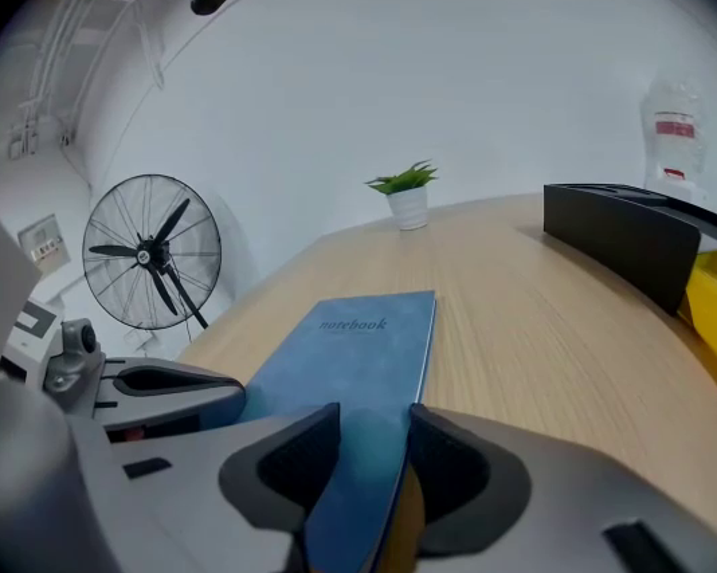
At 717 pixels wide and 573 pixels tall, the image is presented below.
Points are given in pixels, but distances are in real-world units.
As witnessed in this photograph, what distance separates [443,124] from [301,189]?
24.02 inches

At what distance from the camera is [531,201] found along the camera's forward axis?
0.468 meters

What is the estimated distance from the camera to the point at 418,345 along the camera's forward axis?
13.5 centimetres

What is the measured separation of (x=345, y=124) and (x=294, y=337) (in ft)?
2.698

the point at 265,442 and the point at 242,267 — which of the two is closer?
the point at 265,442

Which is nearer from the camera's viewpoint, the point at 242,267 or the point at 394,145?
the point at 394,145

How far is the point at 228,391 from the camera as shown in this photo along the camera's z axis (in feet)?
0.389

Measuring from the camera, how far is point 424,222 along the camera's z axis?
1.620 feet

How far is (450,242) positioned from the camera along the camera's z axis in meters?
0.339

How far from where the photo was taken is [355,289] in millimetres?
286

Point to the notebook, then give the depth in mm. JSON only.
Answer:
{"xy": [359, 349], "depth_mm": 146}

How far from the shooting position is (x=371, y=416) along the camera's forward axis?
10.7 cm

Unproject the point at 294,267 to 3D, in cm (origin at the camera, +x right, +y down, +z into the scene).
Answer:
(-16.8, -5.1, 53.0)

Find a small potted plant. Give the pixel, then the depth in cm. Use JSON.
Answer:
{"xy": [406, 193], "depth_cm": 44.4}

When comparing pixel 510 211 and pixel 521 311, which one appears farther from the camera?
pixel 510 211

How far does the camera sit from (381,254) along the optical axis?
38.8 cm

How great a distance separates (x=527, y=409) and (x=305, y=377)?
0.146m

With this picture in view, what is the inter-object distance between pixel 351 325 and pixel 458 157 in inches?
30.91

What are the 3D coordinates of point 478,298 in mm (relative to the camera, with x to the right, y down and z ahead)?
(116, 10, 176)

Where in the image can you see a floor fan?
(152,255)
